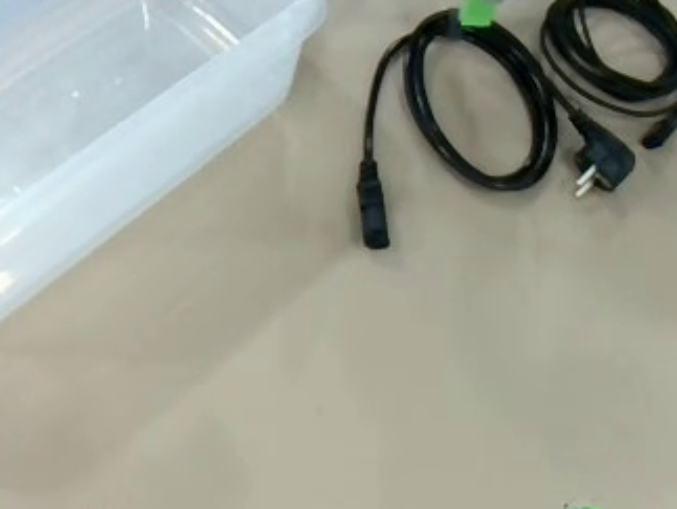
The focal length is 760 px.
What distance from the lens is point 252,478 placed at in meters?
0.41

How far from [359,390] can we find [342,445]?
1.35 inches

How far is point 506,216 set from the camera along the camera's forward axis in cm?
50.0

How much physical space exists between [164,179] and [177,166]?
11 millimetres

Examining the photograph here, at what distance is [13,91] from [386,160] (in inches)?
10.42

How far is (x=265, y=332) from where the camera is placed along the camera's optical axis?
1.475 feet

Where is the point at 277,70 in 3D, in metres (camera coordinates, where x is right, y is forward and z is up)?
(-0.037, 0.455, 0.113)

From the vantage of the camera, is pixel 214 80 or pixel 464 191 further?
pixel 464 191

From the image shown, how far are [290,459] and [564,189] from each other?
0.871 feet

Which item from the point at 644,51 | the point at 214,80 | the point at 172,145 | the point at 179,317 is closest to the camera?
the point at 214,80

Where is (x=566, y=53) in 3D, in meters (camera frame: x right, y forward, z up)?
(0.176, 0.560, 0.159)

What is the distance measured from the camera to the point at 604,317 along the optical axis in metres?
0.48

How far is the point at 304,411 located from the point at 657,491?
0.23m

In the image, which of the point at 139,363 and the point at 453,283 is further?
the point at 453,283

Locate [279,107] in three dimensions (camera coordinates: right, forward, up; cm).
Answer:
(-4.0, 52.1, 10.2)

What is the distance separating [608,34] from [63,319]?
473 mm

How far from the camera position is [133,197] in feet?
1.45

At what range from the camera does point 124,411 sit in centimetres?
42.0

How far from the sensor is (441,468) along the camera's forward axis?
1.390 feet

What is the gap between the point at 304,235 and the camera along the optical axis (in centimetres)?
47.9

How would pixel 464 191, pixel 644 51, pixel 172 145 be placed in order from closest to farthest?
pixel 172 145
pixel 464 191
pixel 644 51

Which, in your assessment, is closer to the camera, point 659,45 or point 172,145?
point 172,145

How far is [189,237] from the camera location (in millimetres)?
472
